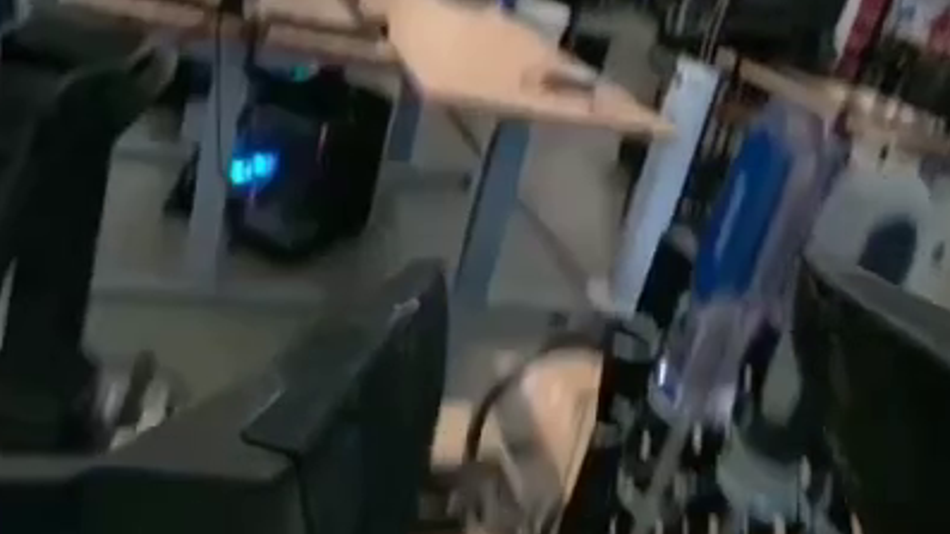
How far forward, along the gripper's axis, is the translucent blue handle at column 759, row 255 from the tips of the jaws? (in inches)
4.6 inches or so.

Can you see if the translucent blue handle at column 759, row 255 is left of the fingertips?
No.

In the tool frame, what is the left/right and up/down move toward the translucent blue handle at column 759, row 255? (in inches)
It's 2.3 inches right and 2.2 inches down in the gripper's frame.

